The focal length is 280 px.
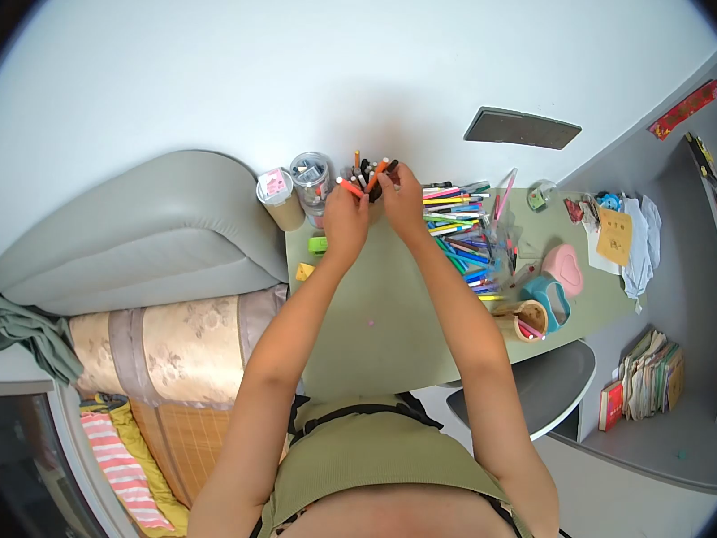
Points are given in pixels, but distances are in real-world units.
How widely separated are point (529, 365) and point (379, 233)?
0.58 m

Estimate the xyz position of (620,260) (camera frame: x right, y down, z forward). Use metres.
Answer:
(0.836, -0.032, 0.578)

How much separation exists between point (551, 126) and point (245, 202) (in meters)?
0.58

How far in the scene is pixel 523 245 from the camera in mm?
618

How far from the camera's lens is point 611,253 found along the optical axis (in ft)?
1.98

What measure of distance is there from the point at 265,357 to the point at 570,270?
2.244 ft

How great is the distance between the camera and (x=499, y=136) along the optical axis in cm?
40.9

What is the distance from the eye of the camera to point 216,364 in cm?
72.8

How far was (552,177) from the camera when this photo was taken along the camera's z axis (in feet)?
1.89

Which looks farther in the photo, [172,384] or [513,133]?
[172,384]

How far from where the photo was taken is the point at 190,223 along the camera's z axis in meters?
0.35

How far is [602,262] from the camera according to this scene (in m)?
0.62

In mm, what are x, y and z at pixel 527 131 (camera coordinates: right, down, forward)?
(313, -260, 396)

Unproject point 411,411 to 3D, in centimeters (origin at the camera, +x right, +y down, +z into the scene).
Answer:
(9.3, 25.3, 43.7)

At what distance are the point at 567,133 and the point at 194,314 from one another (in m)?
1.09

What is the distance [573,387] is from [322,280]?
2.226 ft

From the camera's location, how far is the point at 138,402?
76.9cm

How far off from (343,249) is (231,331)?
0.54m

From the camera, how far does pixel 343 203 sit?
41.7 centimetres
